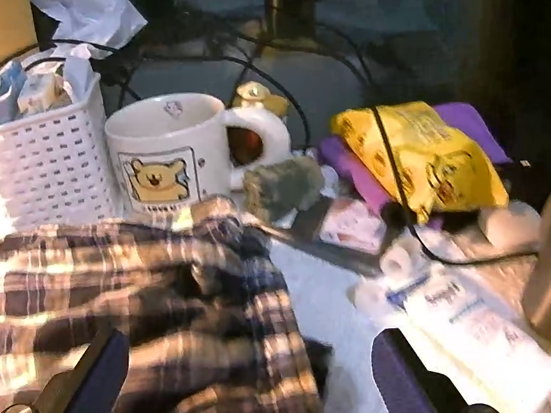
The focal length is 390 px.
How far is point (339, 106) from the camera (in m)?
0.381
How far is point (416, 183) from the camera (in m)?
0.256
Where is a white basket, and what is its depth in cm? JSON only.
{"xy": [43, 165], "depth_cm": 24.5}
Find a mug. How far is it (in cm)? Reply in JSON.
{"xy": [166, 144], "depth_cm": 26.4}
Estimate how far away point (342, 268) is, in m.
0.257
